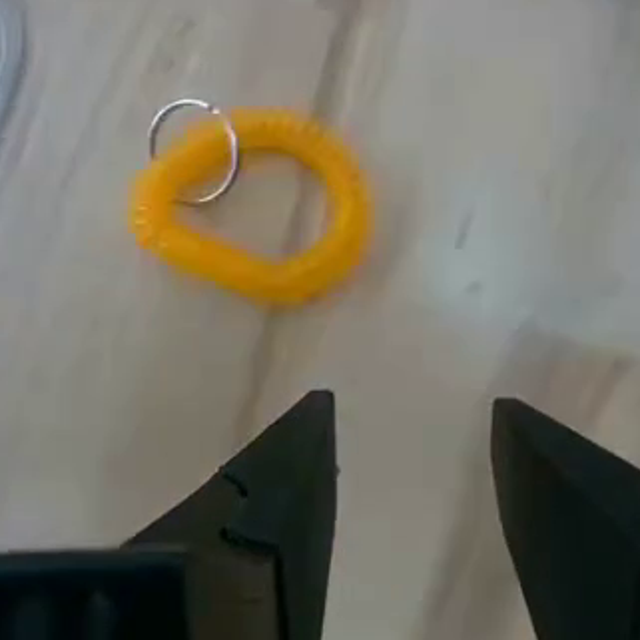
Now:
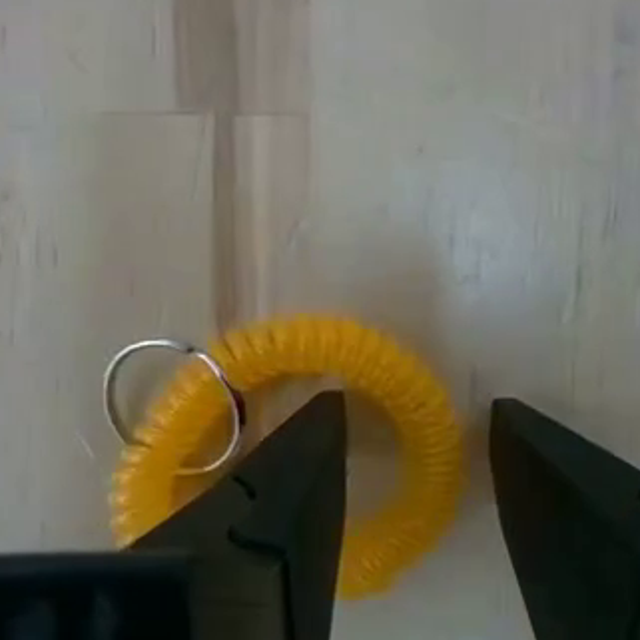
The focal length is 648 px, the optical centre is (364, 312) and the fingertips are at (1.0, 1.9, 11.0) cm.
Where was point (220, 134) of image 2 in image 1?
[339, 29]
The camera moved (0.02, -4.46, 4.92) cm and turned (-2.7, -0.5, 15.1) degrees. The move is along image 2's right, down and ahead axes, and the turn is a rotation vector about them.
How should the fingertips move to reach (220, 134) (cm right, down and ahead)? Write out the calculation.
Same point in image 1: (339, 29)
Lens distortion: small
With the camera's turn undone = (339, 29) rotated by (2.7, 0.5, -15.1) degrees = (266, 8)
Parallax in y = 8 − 134 = -126 px
Pixels from centre = 8 − 312 = -304 px
Depth = (focal length × move down − pixels from centre × move ahead) / parallax = (648 × (-4.46) − (-304) × 4.92) / (-126) = (-2890.08 − (-1495.68)) / (-126) = -1394.4 / (-126) = 11.1 cm
Right of the camera = (x − centre x) × depth / focal length = (220 − 364) × 11.1 / 648 = -2.5 cm
Down from the camera = (y − centre y) × depth / focal length = (134 − 312) × 11.1 / 648 = -3.0 cm
Offset = (right, down, depth) − fingertips = (-2.5, -3.0, 11.1) − (1.0, 1.9, 11.0) = (-3.5, -4.9, 0.1) cm
Between the fingers? no
